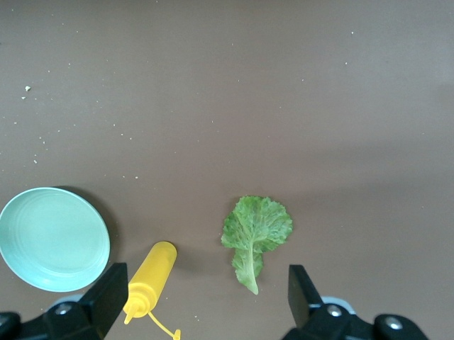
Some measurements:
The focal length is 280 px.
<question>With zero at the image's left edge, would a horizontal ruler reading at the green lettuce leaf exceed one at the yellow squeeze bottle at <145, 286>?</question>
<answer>Yes</answer>
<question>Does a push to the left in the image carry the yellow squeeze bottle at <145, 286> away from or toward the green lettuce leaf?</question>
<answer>Away from</answer>
